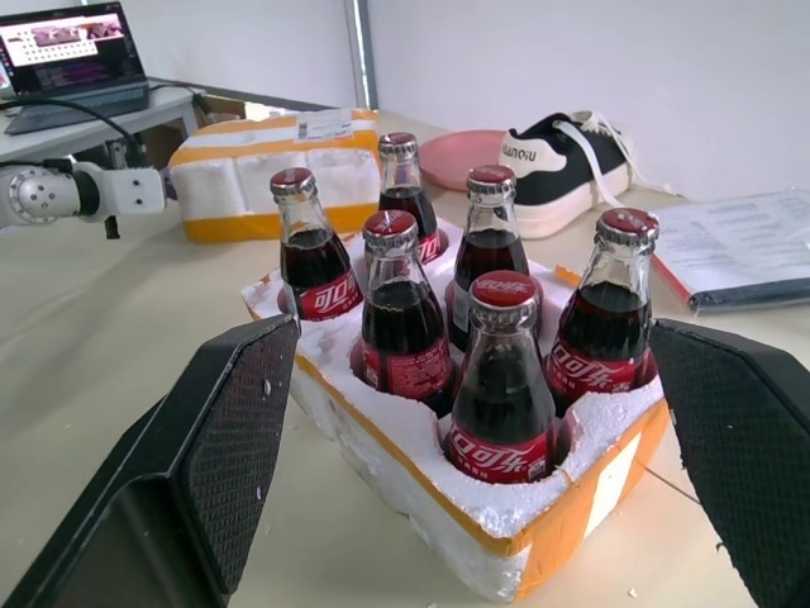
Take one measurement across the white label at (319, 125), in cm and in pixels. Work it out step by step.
Physical span ≈ 6.8 cm
Edge pixels: (296, 128), (351, 123)
Apparent span = √((351 − 296)² + (128 − 123)²) = 55 px
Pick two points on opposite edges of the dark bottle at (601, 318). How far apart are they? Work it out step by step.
Physical span ≈ 9.1 cm
Edge pixels: (600, 391), (603, 212)
Apparent span = √((603 − 600)² + (391 − 212)²) = 179 px
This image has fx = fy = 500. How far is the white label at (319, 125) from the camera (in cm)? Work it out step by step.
Depth = focal length × physical span ÷ apparent span = 500 × 6.8 ÷ 55 = 61.8 cm
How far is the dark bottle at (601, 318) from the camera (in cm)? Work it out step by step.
Depth = focal length × physical span ÷ apparent span = 500 × 9.1 ÷ 179 = 25.4 cm
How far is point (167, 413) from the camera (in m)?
0.064
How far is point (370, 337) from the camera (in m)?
0.281
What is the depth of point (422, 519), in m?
0.267
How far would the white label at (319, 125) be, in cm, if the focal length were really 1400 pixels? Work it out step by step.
Depth = focal length × physical span ÷ apparent span = 1400 × 6.8 ÷ 55 = 173.1 cm
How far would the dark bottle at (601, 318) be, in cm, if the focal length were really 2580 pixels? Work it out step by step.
Depth = focal length × physical span ÷ apparent span = 2580 × 9.1 ÷ 179 = 131.2 cm
